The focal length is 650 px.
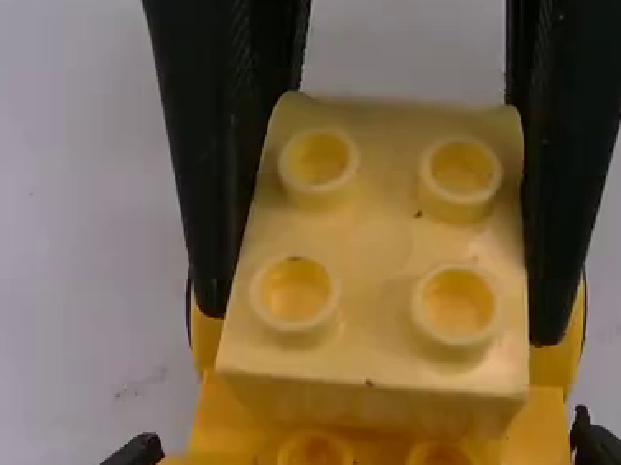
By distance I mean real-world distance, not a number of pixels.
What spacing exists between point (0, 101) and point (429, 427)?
137mm

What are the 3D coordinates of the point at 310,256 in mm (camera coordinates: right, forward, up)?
(0, 74, -3)

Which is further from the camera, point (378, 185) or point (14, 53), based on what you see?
point (14, 53)

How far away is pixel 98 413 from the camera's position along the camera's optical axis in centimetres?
11.2

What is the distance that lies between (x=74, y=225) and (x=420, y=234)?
0.287ft

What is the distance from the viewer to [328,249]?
77 millimetres

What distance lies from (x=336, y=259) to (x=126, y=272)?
0.067 metres

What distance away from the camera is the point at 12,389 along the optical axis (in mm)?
116

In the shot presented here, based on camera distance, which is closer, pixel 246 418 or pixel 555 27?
pixel 555 27

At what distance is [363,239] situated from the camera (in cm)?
7.7

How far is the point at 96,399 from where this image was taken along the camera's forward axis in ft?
0.374

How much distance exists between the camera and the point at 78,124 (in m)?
0.157

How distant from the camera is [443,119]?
84 mm

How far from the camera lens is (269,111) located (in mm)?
92

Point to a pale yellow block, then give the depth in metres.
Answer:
(387,236), 0.077 metres

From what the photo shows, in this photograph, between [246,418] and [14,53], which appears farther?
[14,53]

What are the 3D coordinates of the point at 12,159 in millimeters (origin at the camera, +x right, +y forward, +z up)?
(-67, 151, 17)
